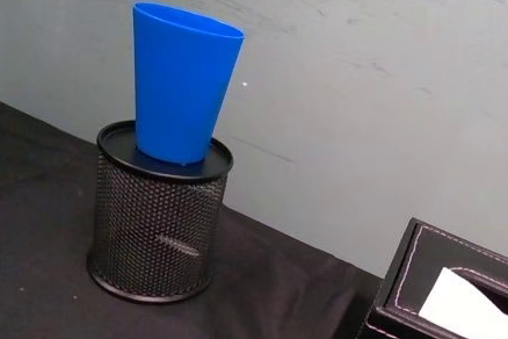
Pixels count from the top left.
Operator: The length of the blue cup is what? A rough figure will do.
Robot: 9 centimeters
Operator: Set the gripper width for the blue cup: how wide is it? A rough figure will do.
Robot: 5 centimeters
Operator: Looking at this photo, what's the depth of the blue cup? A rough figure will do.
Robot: 24 centimeters
